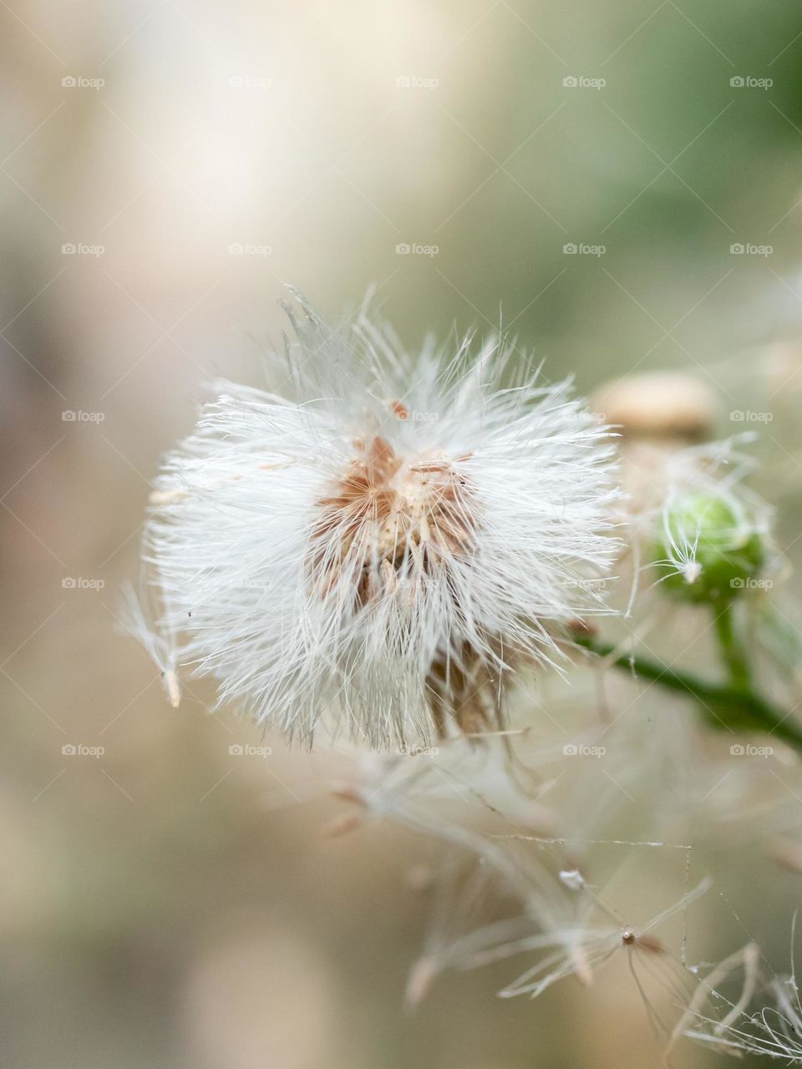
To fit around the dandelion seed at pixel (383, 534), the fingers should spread 1.3 cm.
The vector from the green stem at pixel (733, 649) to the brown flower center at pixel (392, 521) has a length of 1.1 cm.
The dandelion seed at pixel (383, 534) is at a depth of 2.8 cm.
